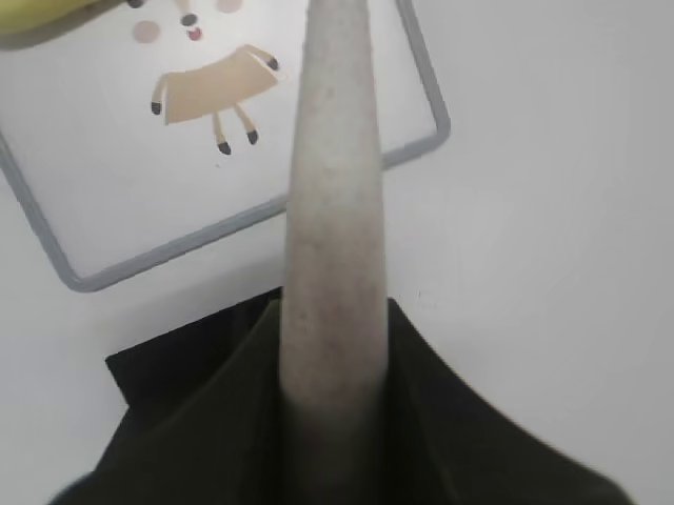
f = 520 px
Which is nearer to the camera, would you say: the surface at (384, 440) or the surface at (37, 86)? the surface at (384, 440)
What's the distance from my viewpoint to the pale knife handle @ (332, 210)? approx. 9 cm
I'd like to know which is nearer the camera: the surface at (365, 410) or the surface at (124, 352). the surface at (365, 410)
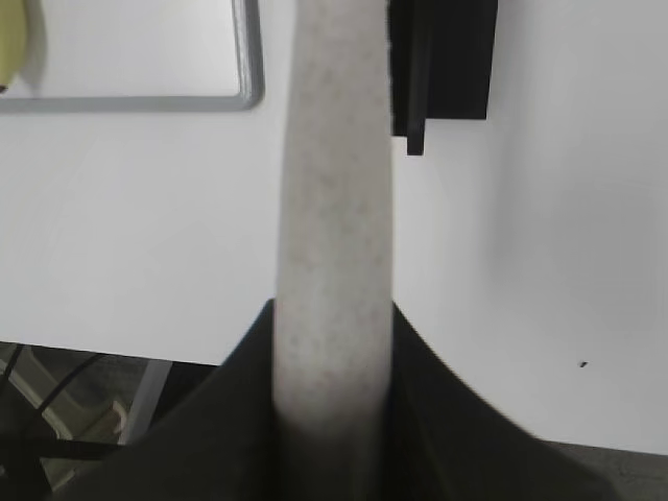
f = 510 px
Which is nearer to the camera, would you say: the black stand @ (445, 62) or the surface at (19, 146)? the black stand @ (445, 62)
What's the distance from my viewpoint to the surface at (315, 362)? approx. 8 cm
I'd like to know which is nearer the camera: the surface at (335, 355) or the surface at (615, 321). the surface at (335, 355)
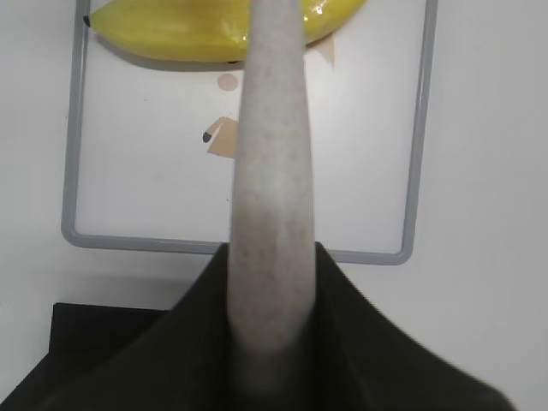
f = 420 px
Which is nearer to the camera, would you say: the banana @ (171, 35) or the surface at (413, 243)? the banana @ (171, 35)
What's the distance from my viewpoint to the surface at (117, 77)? approx. 26 cm
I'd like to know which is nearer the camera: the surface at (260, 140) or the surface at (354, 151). the surface at (260, 140)
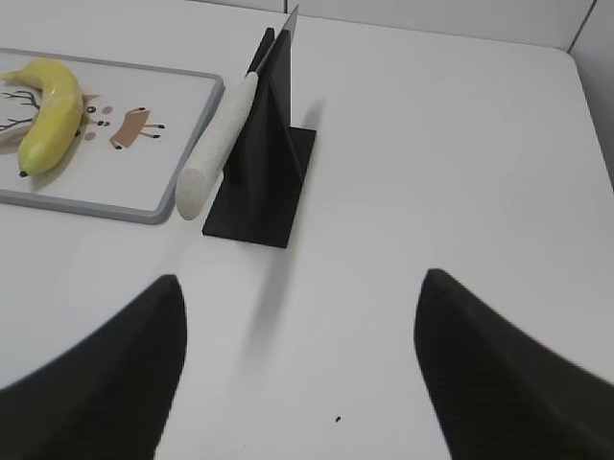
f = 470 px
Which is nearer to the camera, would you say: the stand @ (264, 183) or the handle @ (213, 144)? the handle
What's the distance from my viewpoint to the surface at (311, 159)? approx. 49 cm
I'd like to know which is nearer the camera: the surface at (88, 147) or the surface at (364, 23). the surface at (88, 147)
